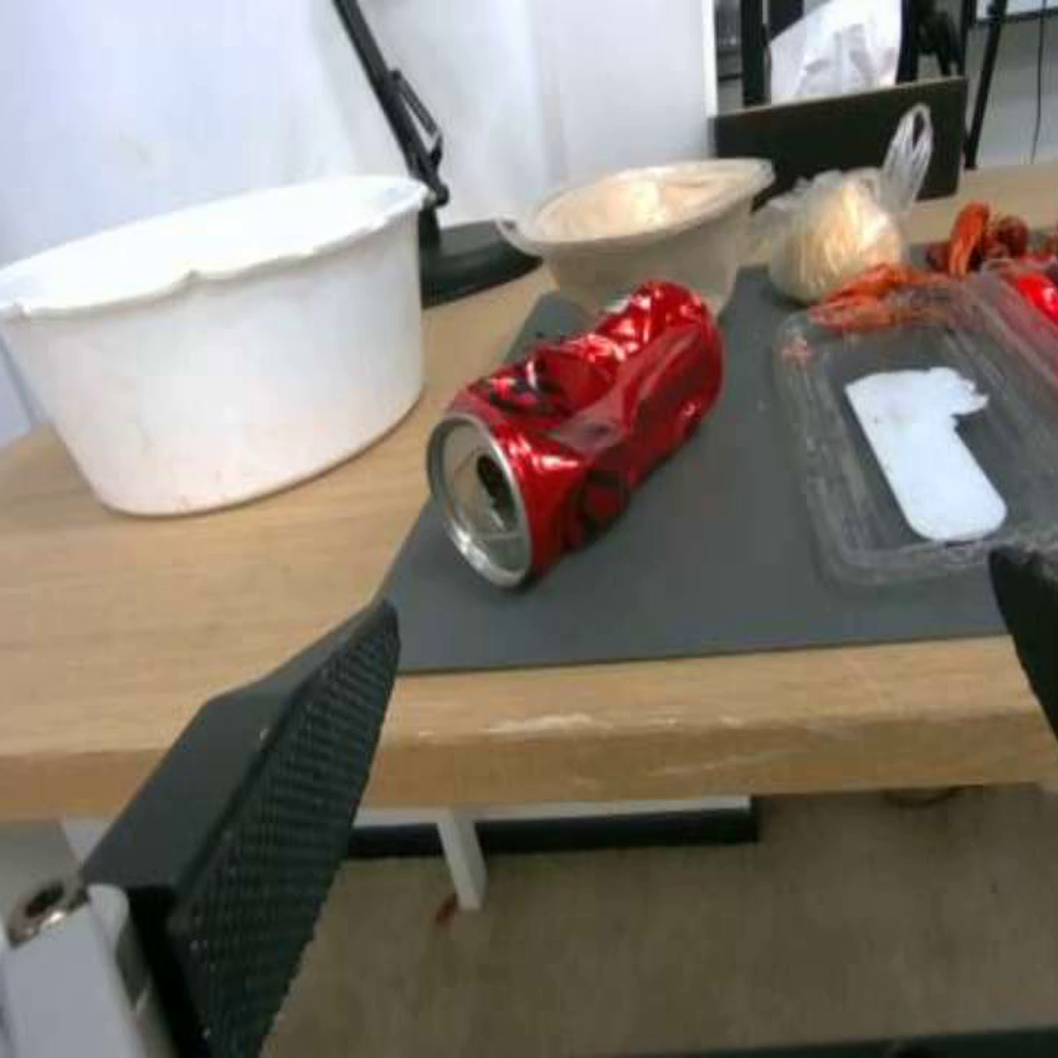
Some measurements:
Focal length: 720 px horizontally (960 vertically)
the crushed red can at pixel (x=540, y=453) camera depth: 25.7 cm
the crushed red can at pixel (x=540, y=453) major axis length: 13.8 cm
